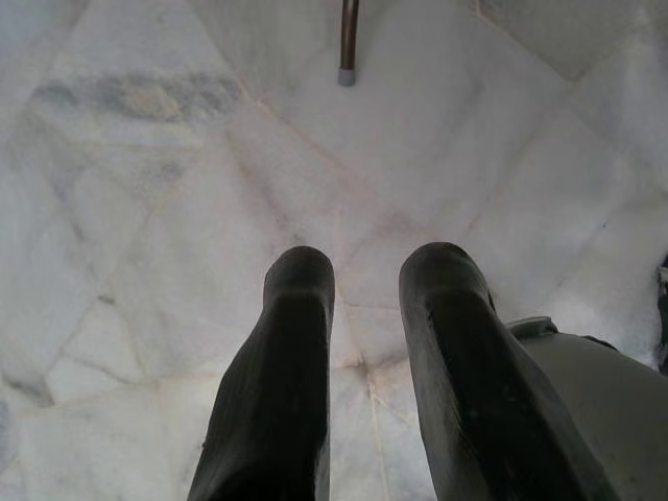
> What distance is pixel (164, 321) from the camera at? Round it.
64 cm
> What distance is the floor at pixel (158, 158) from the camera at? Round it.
62 cm
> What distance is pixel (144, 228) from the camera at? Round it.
64 cm
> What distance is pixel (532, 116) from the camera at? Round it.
54 cm
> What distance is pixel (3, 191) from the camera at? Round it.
67 cm
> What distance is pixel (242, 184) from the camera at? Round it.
60 cm
